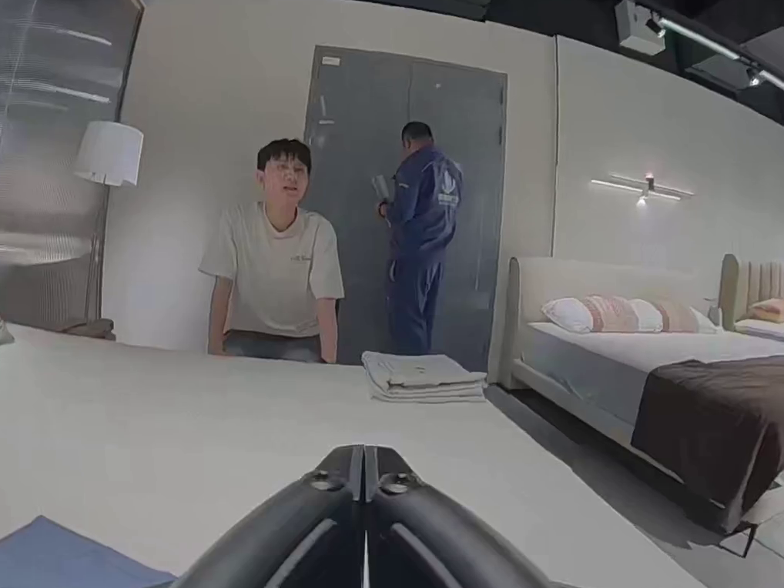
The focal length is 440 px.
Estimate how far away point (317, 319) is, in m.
1.597
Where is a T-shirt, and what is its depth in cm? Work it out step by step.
Position in the image: (276, 269)
Edge pixels: (201, 260), (340, 278)
Size in the image = √((340 - 201)² + (278 - 260)²) = 140 px
Real size ≈ 49.6 cm
Depth = focal length · real size / size in the image = 440 · 49.6 / 140 = 155.9 cm
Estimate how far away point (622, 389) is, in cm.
168.1
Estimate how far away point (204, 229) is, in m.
2.733
